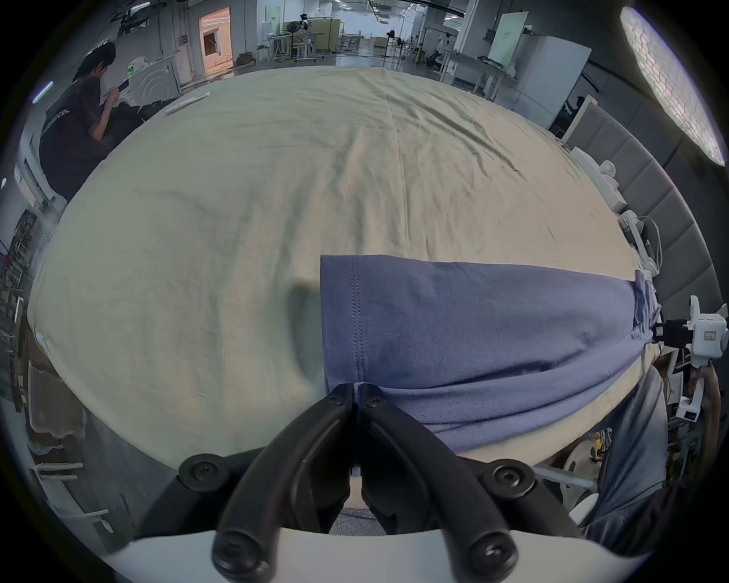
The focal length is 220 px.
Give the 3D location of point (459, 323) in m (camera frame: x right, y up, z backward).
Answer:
(0.057, -0.019, -0.122)

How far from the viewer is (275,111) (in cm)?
26.4

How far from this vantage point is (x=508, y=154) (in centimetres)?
29.8

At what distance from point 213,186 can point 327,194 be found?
0.126 meters

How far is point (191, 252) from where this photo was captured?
0.456 feet

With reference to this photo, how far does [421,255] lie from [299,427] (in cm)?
13.9

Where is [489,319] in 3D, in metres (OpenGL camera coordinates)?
(0.081, -0.018, -0.125)

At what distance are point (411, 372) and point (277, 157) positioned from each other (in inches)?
9.62

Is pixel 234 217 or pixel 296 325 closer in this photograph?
pixel 296 325

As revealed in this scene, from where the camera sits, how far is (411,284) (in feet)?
0.412

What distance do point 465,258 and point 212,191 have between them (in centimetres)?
25.0

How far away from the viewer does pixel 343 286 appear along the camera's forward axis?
0.124m

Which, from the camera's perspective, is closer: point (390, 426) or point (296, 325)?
point (390, 426)

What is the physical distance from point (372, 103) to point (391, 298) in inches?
15.78

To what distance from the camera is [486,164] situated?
0.252m

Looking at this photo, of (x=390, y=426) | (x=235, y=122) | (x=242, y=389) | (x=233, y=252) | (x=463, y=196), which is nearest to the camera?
(x=390, y=426)

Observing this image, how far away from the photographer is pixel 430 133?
26.8 centimetres

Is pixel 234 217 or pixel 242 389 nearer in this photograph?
pixel 242 389

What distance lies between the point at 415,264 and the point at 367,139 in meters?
0.201

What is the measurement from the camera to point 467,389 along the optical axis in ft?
0.372

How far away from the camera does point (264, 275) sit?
5.46 inches

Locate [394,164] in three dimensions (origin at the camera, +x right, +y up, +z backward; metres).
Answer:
(0.033, 0.140, -0.211)

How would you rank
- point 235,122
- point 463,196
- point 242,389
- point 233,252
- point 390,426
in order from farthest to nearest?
point 235,122, point 463,196, point 233,252, point 242,389, point 390,426
